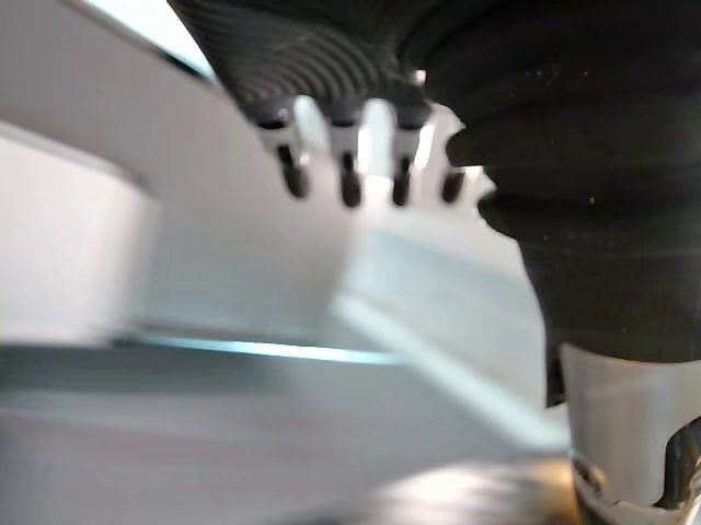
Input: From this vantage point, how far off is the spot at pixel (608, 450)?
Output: 10.5 cm.
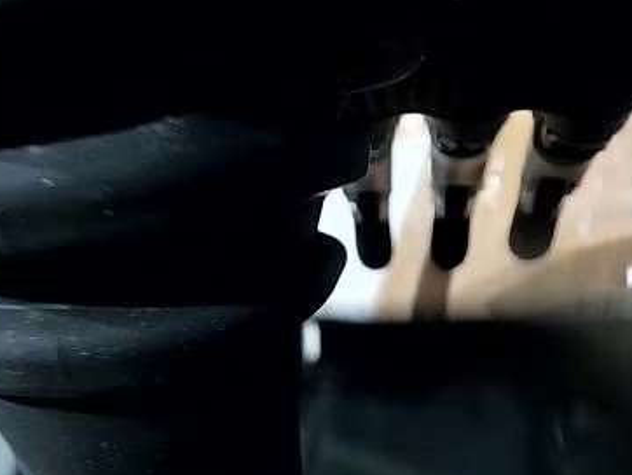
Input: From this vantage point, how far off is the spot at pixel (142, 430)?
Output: 6.5 cm.
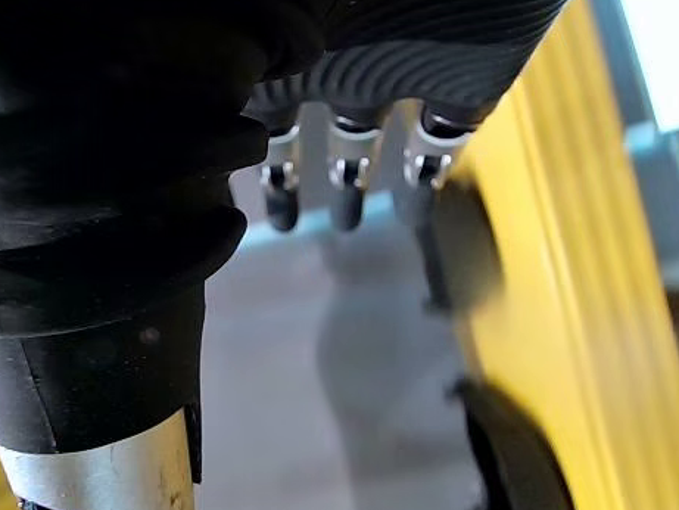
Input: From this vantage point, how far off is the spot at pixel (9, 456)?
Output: 7.3 cm.
